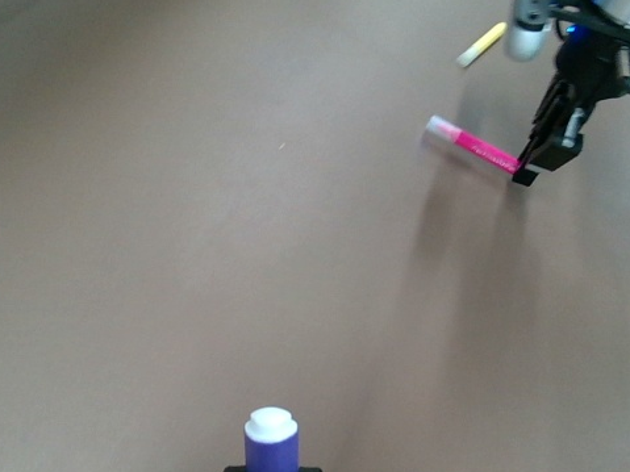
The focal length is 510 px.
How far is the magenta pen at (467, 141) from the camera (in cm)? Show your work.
Physical size ≈ 11.0 cm
Edges: (429, 122), (519, 168)
Apparent size = √((519 − 429)² + (168 − 122)²) = 101 px
Depth = focal length × physical size / apparent size = 510 × 11.0 / 101 = 55.5 cm
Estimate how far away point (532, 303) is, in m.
0.495
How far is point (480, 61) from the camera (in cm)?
65.3
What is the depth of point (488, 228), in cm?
51.9
